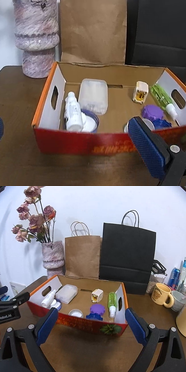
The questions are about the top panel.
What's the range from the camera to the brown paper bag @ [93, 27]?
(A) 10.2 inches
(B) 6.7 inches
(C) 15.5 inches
C

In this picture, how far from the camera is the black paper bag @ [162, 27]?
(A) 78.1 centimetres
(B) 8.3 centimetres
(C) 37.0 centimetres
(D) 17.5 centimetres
C

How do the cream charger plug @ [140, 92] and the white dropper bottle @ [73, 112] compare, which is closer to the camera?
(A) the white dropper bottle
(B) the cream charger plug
A

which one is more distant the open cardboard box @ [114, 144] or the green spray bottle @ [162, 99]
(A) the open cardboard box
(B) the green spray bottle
B

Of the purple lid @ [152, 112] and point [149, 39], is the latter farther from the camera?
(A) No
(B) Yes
B

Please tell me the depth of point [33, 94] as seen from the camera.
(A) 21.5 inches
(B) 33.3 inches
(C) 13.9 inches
C

